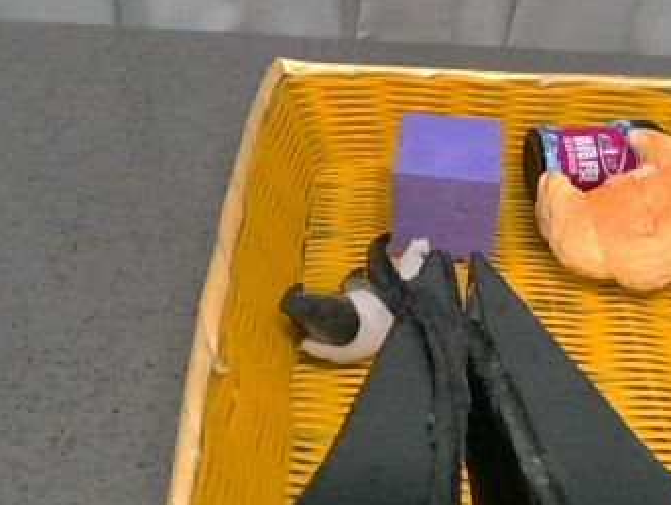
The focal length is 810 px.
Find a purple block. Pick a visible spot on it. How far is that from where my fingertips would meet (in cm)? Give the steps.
Where the fingertips would meet: at (451, 281), depth ≈ 10.2 cm
Purple block: at (448, 155), depth ≈ 43.1 cm
Forward = object depth - fingertip depth = 43.1 - 10.2 = 32.9 cm
Right of the fingertips ≈ 3.2 cm
Down from the fingertips ≈ -0.7 cm
Total distance = √(forward² + right² + down²) = √(32.9² + 3.2² + (-0.7)²) = 33.1 cm
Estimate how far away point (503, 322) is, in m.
0.083
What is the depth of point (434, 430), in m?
0.069
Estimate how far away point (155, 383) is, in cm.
38.9
